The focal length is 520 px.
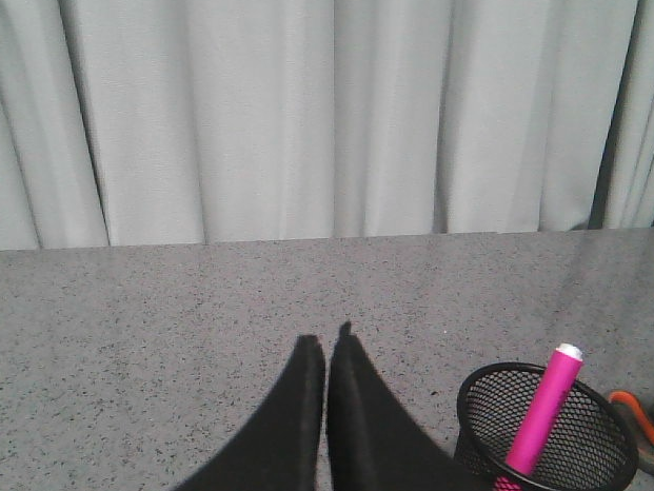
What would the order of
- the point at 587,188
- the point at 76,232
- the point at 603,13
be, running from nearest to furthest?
the point at 76,232
the point at 603,13
the point at 587,188

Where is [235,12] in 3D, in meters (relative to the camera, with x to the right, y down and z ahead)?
(-0.095, -0.242, 0.533)

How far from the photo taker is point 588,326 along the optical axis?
1.721 ft

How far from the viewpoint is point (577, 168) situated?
0.720 meters

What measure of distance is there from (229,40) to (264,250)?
0.770 feet

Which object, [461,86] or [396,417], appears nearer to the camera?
[396,417]

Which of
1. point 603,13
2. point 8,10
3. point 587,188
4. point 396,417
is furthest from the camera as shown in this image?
point 587,188

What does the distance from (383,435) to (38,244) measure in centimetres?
60.8

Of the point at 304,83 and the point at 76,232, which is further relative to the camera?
the point at 76,232

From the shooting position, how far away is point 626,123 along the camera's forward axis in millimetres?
692

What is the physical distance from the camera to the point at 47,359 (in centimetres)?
43.2

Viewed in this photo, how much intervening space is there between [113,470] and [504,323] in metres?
0.364

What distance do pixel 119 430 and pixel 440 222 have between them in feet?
1.542

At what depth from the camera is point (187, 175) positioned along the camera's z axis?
0.579m

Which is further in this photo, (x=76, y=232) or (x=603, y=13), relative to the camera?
(x=603, y=13)

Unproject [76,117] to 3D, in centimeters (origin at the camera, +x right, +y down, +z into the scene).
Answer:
(-25.2, -12.9, 52.3)

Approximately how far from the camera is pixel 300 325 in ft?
1.617

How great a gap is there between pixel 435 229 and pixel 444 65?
0.214 metres

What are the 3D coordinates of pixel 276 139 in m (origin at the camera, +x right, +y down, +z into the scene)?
(-0.058, -0.121, 0.588)

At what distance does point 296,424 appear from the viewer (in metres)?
0.078

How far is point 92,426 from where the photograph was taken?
14.84 inches

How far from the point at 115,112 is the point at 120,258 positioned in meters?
0.158

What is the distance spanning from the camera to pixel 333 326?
49.5 centimetres
